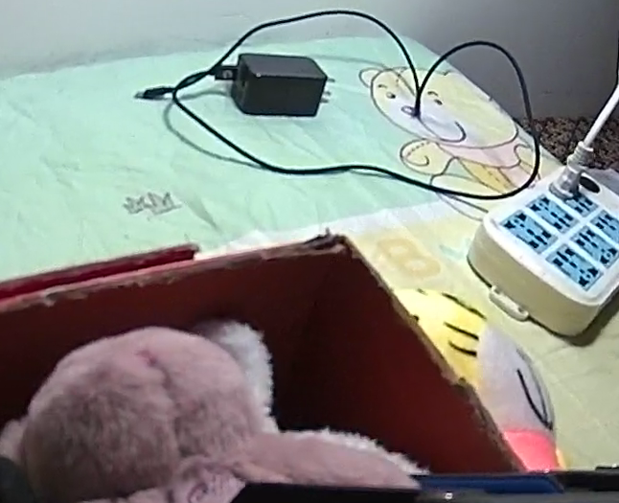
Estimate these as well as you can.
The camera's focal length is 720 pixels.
> Tell me if the surface at (111, 10) is nearer to the camera than 300 mm.
1) No
2) Yes
1
> Roughly how far is the surface at (111, 10) from the surface at (492, 50) in the actual scene?
1) 129 mm
2) 66 mm
3) 495 mm
4) 253 mm
3
> How far does the camera sit from the surface at (79, 371)?
1) 325 mm
2) 155 mm
2
> Given the surface at (439, 185) and the surface at (19, 357), return the one farther from the camera.
1) the surface at (19, 357)
2) the surface at (439, 185)
2
> distance camera the surface at (596, 103)
1) 274 mm
2) 545 mm
3) 1085 mm
4) 138 mm
3
> At what distance from the camera does the surface at (492, 50) appear?
1) 484 mm
2) 1512 mm
3) 274 mm
4) 855 mm
4
> Tell me if the surface at (457, 274) is nearer to the camera than 200 mm.
1) No
2) Yes
1
